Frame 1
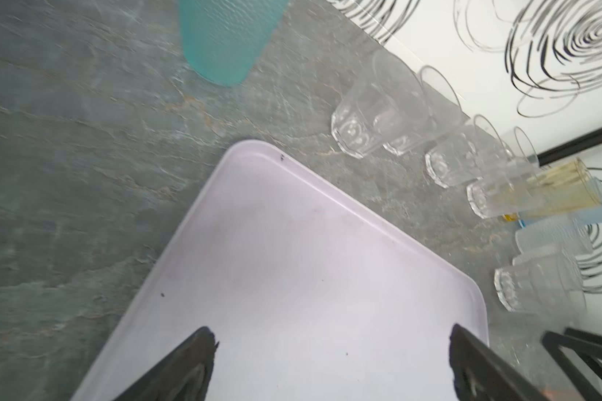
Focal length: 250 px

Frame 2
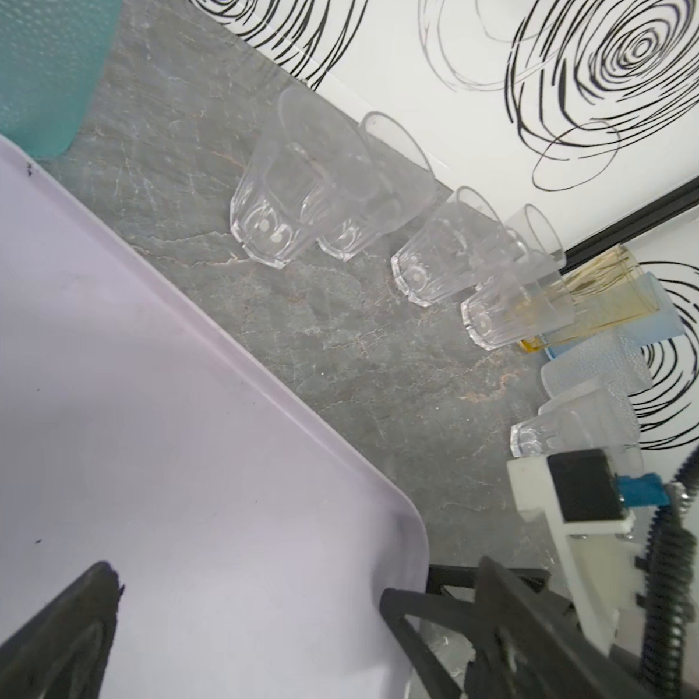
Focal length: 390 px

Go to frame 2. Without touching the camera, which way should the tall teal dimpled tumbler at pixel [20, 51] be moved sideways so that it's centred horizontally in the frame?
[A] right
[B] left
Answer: [A] right
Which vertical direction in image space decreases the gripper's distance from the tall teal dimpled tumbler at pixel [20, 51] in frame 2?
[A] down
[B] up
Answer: [B] up
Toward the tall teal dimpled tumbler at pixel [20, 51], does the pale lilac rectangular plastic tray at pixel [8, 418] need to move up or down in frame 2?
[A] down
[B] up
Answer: [B] up
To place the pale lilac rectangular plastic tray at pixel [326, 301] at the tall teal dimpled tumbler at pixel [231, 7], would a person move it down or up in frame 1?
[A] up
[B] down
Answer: [A] up
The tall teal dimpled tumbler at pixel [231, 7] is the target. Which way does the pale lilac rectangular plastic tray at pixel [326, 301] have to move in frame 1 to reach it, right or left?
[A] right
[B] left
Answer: [B] left
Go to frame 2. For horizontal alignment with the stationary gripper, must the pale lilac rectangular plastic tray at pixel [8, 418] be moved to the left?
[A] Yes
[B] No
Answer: [B] No
